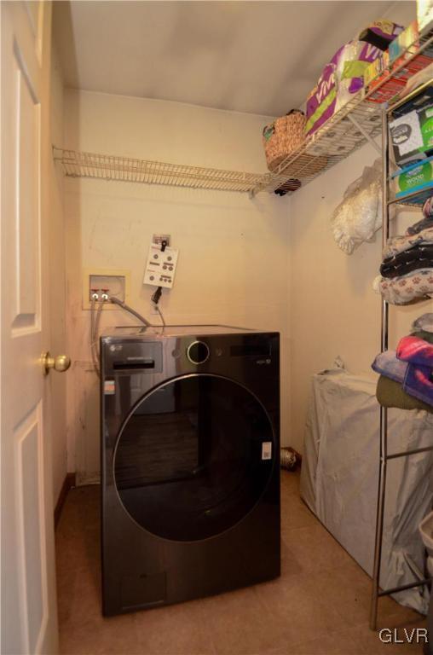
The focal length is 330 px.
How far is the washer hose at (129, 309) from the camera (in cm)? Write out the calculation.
Edge pixels: (109, 297), (151, 325)
Physical span ≈ 30.8 cm
Span in pixels = √((151 − 109)² + (325 − 297)²) = 50 px
Depth = focal length × physical span ÷ span in pixels = 330 × 30.8 ÷ 50 = 203.3 cm
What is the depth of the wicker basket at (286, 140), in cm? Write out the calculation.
Edge pixels: (264, 155), (305, 116)
Physical span ≈ 27.3 cm
Span in pixels = √((305 − 264)² + (155 − 116)²) = 57 px
Depth = focal length × physical span ÷ span in pixels = 330 × 27.3 ÷ 57 = 158.1 cm
